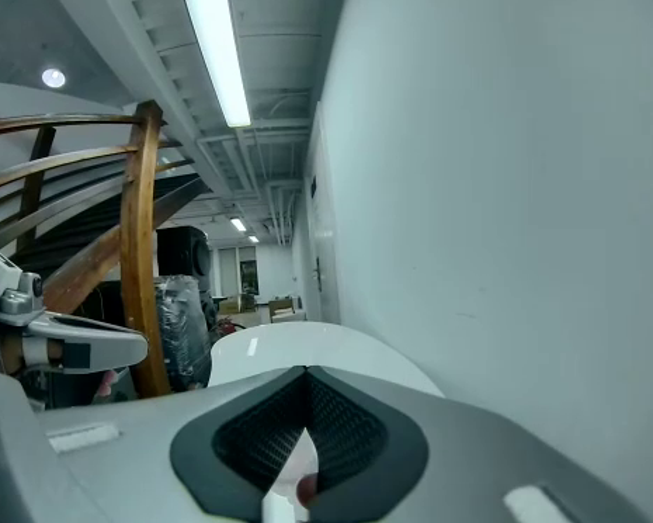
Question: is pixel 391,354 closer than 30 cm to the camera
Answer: no

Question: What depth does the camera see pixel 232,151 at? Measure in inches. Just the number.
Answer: 73.0

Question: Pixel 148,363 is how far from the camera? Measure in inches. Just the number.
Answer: 35.7

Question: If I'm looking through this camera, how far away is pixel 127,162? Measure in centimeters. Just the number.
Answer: 93.2

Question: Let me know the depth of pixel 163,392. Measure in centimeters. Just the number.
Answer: 94.7

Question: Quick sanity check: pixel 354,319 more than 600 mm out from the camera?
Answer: yes

